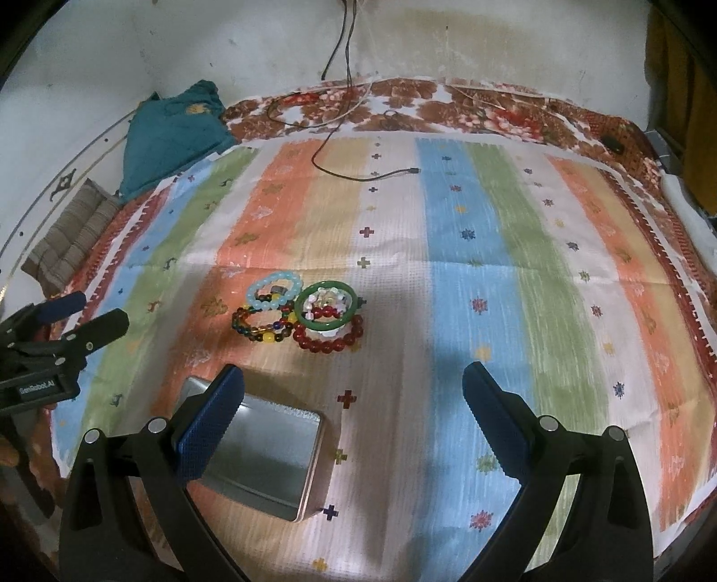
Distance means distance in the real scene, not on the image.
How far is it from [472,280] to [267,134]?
2.256 ft

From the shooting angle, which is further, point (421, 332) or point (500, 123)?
point (500, 123)

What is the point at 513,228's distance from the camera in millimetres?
364

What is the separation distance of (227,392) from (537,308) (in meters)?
0.332

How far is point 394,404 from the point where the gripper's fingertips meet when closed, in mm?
140

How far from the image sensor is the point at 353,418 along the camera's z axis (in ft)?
0.801

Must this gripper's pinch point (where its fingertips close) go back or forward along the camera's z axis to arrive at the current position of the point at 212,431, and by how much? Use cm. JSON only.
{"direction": "back", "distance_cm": 5.2}

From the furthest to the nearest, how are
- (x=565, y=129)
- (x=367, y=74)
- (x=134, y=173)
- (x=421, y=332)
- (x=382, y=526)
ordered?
(x=367, y=74), (x=134, y=173), (x=565, y=129), (x=421, y=332), (x=382, y=526)

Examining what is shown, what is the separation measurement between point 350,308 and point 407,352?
7.9 cm

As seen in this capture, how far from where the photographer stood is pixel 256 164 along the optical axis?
553 millimetres

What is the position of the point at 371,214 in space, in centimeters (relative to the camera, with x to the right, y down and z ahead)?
(2.1, -11.9, 40.7)

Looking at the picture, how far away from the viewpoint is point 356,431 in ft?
0.772

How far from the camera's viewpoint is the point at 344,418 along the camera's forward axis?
246mm

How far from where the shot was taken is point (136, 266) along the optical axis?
1.365 feet

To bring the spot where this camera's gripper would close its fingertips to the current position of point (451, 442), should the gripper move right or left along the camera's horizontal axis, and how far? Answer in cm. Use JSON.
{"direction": "right", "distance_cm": 8.5}

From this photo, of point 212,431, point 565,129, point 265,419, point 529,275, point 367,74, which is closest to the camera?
point 212,431

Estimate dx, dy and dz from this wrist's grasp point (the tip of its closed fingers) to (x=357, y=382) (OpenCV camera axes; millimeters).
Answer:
(-1, 53, 137)

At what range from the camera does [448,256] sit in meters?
0.342

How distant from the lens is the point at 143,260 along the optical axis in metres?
0.422

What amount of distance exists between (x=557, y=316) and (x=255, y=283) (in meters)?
0.395

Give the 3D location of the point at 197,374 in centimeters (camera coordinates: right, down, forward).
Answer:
(-18.8, 9.6, 27.5)

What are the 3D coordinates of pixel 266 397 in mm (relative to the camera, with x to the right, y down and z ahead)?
(-95, 109, 263)

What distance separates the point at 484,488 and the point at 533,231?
0.363 meters

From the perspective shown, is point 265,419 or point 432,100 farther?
point 432,100

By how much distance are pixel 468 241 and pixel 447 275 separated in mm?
73

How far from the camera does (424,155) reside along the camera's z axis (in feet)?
1.656

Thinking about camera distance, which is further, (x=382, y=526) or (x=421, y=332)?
(x=421, y=332)
